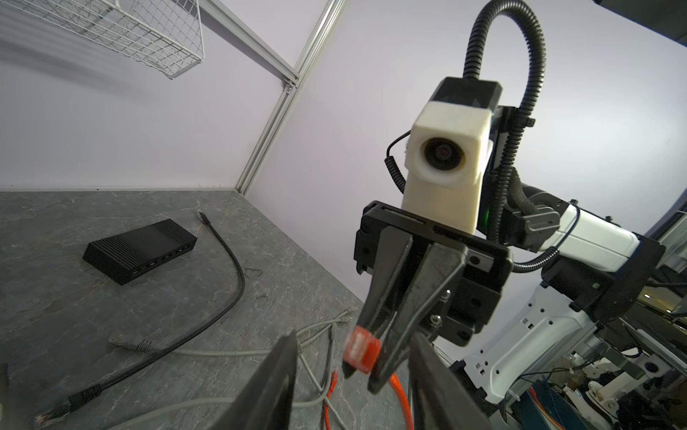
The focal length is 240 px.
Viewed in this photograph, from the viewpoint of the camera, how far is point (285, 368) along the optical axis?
81mm

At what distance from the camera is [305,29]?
0.714 meters

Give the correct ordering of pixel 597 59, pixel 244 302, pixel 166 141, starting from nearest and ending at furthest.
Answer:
pixel 244 302 → pixel 166 141 → pixel 597 59

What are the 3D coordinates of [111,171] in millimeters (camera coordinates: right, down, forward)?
(-482, -77, 492)

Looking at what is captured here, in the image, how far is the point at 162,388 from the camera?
281 mm

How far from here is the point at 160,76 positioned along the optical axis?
0.475m

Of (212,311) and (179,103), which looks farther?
(179,103)

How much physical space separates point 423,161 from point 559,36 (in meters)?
0.796

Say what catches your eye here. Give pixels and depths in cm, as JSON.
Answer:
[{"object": "plug", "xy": [361, 348], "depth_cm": 10.5}]

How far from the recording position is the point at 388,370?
0.107 metres

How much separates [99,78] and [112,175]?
181 mm

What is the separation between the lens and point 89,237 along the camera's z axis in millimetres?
375

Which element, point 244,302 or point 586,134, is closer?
point 244,302

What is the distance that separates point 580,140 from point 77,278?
3.379 feet

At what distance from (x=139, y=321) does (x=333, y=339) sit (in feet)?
1.070

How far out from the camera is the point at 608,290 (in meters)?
0.341

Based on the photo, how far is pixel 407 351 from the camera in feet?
0.379

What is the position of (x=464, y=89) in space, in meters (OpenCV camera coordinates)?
(0.054, -0.052, 0.112)
